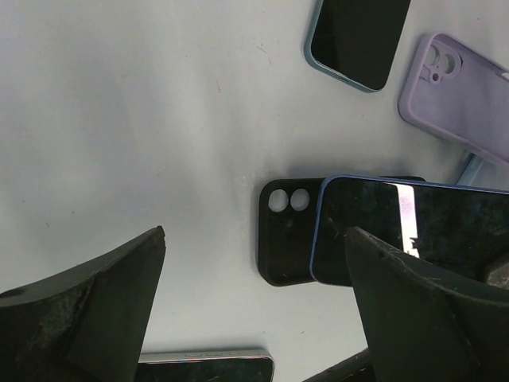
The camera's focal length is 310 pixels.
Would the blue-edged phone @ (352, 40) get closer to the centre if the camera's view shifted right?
Yes.
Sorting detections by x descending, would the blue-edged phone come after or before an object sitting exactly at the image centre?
Before.
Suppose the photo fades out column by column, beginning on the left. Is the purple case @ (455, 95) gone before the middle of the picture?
No.
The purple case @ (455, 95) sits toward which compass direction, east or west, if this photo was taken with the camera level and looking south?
West.
